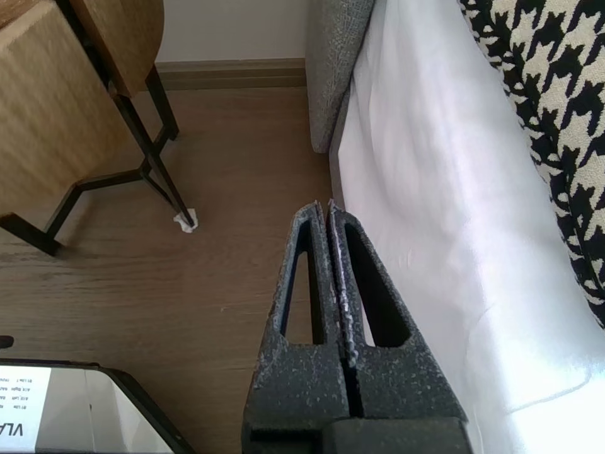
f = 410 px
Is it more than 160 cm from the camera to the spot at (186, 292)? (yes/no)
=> no
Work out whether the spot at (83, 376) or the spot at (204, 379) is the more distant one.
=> the spot at (204, 379)
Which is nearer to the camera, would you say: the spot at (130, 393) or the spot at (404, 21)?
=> the spot at (404, 21)
